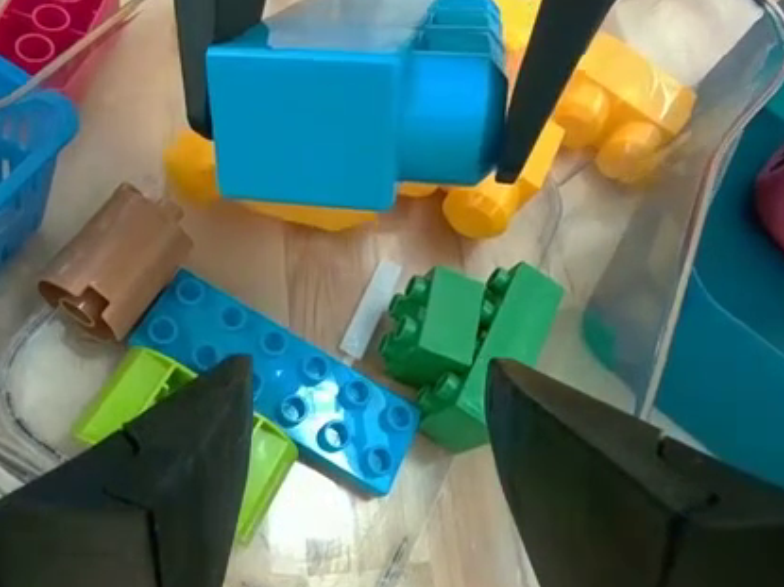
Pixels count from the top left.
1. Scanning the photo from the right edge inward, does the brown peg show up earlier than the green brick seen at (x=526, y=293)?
No
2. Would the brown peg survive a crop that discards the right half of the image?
Yes
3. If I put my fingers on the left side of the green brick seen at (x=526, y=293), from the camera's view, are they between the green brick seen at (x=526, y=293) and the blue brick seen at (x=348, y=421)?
Yes
